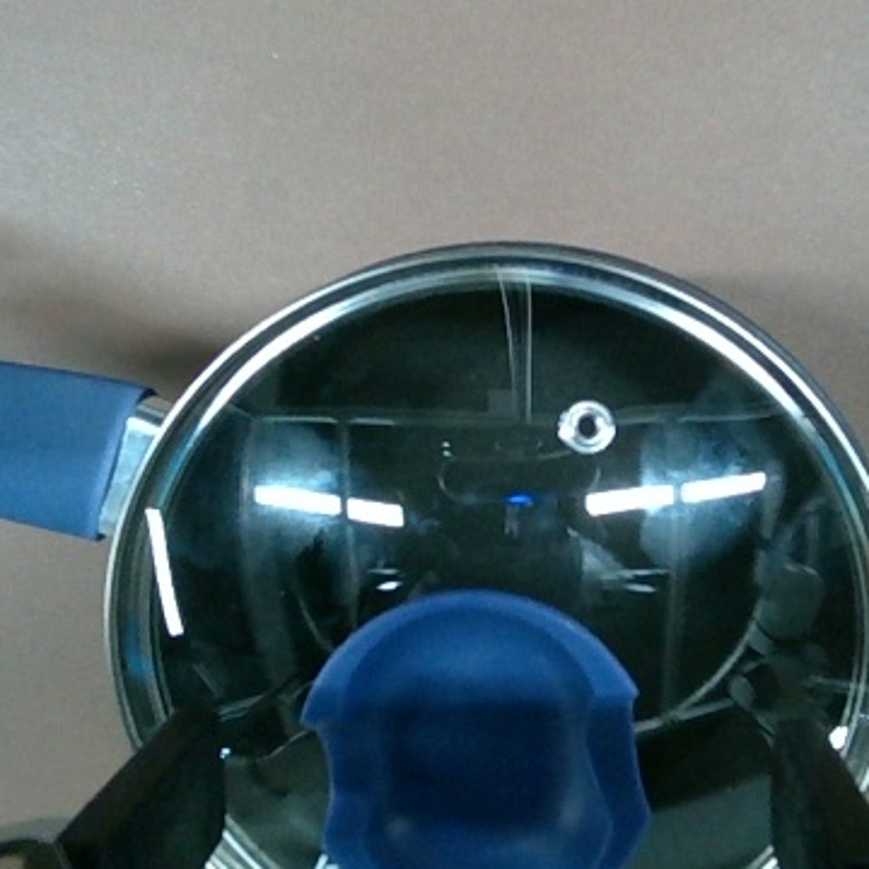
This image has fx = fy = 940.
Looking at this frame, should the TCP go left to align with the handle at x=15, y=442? yep
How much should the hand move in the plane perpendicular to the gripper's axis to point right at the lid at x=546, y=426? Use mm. right by 8 mm, then up by 57 mm
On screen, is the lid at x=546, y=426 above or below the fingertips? above
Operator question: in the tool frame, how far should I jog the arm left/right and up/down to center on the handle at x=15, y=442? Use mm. left by 107 mm, then up by 54 mm
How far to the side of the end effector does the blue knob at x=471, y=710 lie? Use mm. left by 5 mm
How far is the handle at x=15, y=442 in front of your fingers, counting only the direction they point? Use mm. 41 mm
